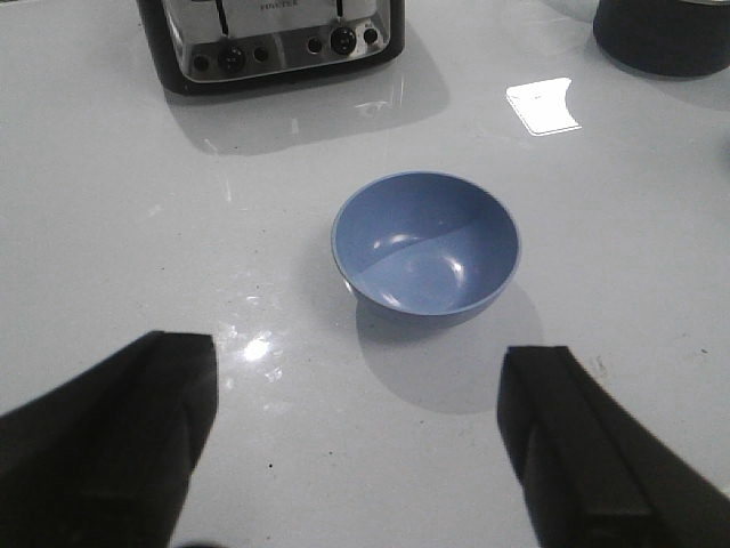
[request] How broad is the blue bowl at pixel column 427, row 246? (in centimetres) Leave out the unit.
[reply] 13.1
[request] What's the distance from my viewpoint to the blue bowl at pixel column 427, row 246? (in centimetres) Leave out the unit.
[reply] 45.6
